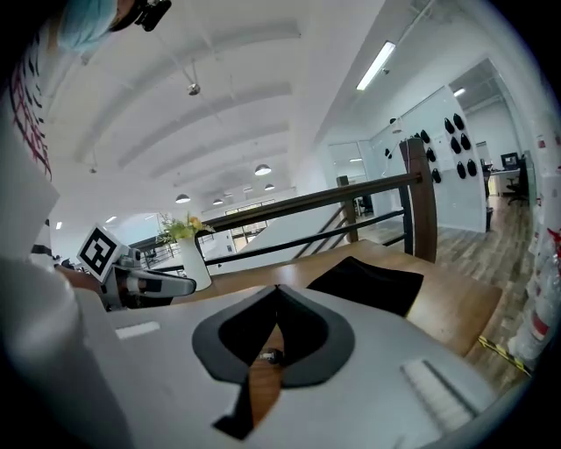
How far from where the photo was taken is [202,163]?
4618mm

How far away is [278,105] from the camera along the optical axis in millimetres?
3114

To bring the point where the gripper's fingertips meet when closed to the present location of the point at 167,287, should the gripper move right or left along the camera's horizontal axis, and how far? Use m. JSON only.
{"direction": "left", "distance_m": 0.146}

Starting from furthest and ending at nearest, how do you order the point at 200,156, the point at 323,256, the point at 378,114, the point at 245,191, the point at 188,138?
the point at 245,191 → the point at 200,156 → the point at 188,138 → the point at 378,114 → the point at 323,256

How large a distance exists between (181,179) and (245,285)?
6194mm

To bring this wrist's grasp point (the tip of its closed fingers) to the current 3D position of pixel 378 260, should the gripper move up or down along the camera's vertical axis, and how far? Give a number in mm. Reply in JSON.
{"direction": "down", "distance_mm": 101}

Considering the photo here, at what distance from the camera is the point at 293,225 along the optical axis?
230.9 centimetres

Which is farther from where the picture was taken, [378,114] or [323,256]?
[378,114]

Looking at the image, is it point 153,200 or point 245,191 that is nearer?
point 153,200

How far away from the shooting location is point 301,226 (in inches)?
90.64

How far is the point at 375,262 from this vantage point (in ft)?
1.399

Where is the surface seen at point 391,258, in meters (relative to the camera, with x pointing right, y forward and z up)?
(0.443, 0.413, -0.146)

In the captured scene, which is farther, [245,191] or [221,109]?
[245,191]

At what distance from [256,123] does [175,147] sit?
110.10 inches

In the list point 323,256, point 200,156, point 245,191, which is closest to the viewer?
point 323,256

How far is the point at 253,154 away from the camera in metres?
4.984

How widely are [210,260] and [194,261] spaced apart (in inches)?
10.83

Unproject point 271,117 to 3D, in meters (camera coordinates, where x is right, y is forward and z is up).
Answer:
(-0.184, 3.520, 3.182)

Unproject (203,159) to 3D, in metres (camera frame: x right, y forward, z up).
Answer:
(-2.792, 4.430, 2.342)

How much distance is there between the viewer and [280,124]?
388.9 centimetres

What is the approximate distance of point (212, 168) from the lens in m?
5.025

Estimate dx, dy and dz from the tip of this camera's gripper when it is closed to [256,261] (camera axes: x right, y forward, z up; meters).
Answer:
(-0.342, 2.051, -0.635)

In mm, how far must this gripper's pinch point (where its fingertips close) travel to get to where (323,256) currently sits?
577

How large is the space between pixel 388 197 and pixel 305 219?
2.646 m

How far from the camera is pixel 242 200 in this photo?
21.227ft

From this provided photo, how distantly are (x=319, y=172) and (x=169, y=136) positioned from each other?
4.584m

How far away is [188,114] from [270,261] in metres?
4.223
